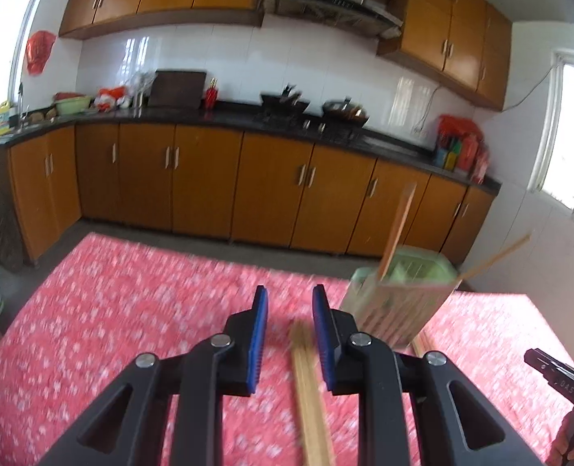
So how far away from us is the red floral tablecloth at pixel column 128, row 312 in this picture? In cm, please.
Roughly 28.7 centimetres from the viewpoint.
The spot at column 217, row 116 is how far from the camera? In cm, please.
133.5 centimetres.
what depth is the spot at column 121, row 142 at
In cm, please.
It's roughly 117.0 centimetres from the lens.
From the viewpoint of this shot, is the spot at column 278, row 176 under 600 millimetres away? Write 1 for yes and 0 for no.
0
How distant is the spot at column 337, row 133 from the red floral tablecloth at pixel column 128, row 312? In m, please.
They're about 1.489 metres apart.
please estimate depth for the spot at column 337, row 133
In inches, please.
The depth is 57.6 inches.
